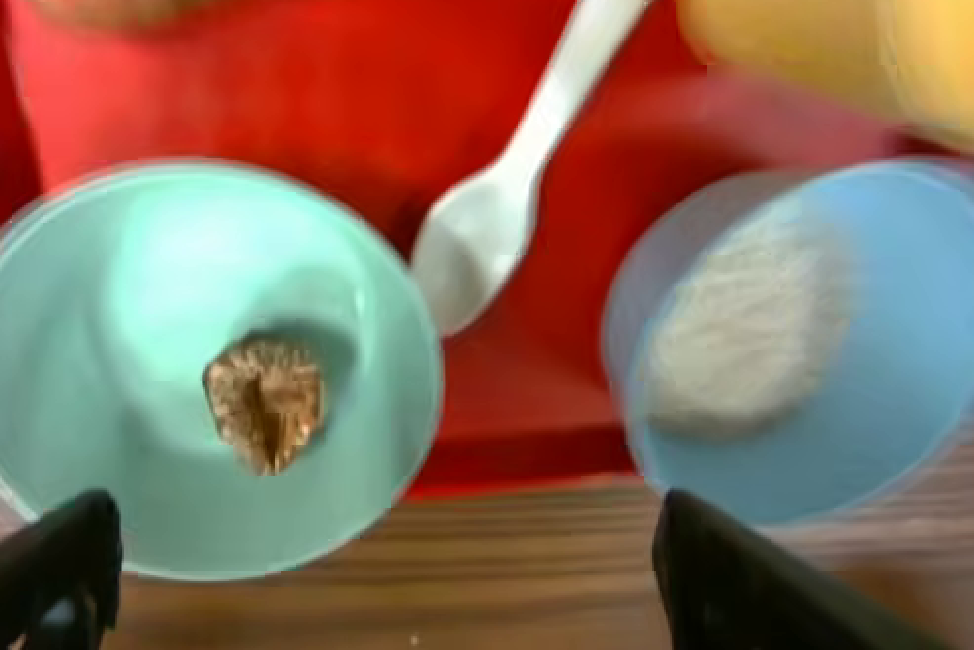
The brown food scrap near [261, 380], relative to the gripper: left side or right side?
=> left
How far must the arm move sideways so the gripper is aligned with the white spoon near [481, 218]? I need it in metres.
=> 0.027 metres to the right
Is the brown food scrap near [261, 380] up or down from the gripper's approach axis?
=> down
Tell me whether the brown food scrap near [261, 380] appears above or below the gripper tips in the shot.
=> above
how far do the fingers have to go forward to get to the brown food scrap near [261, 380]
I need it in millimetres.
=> 86 millimetres
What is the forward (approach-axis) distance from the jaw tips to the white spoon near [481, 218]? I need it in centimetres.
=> 11.4 centimetres
